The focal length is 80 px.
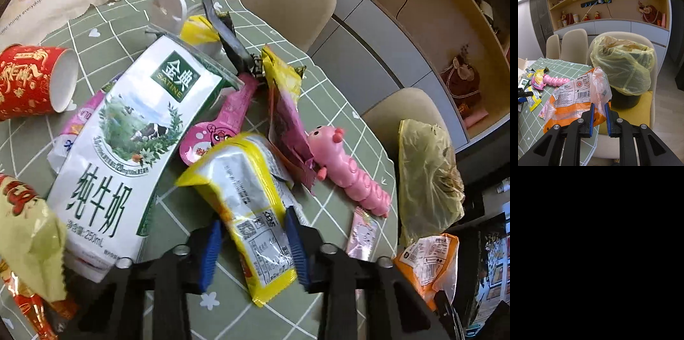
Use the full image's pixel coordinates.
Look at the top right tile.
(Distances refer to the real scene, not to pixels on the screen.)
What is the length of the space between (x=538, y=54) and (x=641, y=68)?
230.5 centimetres

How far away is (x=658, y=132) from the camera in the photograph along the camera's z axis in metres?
0.674

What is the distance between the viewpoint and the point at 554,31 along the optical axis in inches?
38.63

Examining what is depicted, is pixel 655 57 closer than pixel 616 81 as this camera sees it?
No

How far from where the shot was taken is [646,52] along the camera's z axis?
193 millimetres

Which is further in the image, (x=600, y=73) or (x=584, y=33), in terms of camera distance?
(x=584, y=33)

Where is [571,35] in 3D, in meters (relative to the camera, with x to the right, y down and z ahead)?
(-0.357, -0.588, 0.787)

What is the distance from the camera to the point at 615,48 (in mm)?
205

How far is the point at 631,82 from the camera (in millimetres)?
237

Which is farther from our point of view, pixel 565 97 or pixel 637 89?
pixel 637 89

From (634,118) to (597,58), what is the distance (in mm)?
329

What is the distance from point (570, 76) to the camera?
0.955 feet

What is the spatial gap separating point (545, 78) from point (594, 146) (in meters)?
0.289

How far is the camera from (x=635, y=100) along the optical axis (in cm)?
32.5

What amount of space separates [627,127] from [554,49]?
143.9cm

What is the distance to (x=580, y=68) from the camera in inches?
12.77

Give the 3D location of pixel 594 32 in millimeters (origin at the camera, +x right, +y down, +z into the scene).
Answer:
(-77, -623, 827)
